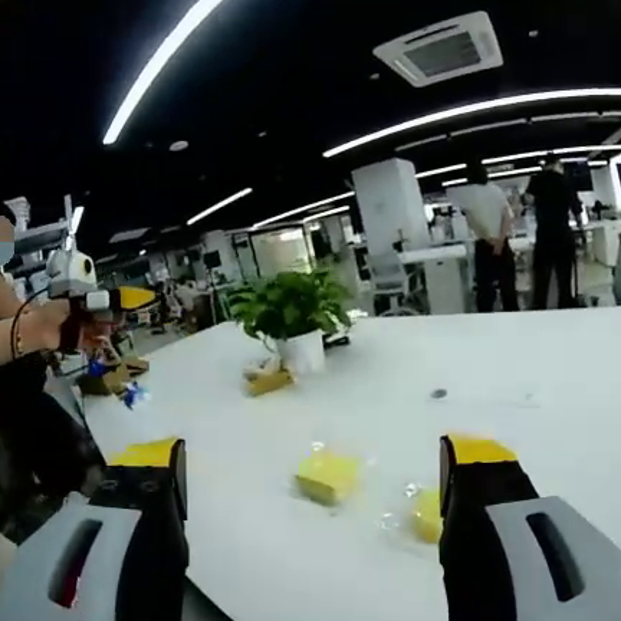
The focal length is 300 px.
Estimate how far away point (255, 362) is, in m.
1.149
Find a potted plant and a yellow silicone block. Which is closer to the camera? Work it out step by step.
Potted plant: pixel (289, 309), depth ≈ 83.0 cm
Yellow silicone block: pixel (328, 475), depth ≈ 42.5 cm
Depths: 42.5 < 83.0
Closer to the camera: yellow silicone block
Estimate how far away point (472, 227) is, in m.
2.386
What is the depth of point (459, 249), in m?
3.126
